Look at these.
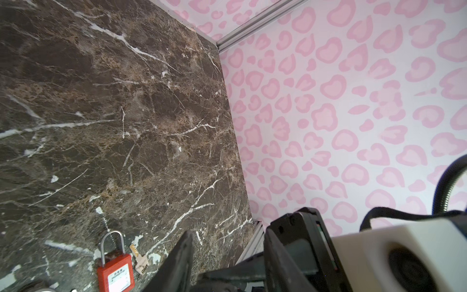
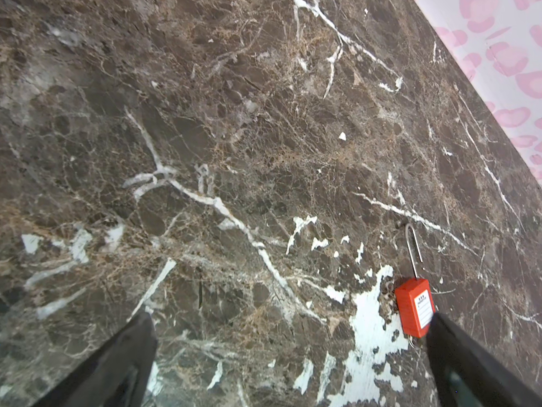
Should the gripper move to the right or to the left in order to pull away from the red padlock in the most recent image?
Left
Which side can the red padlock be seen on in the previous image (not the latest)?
Left
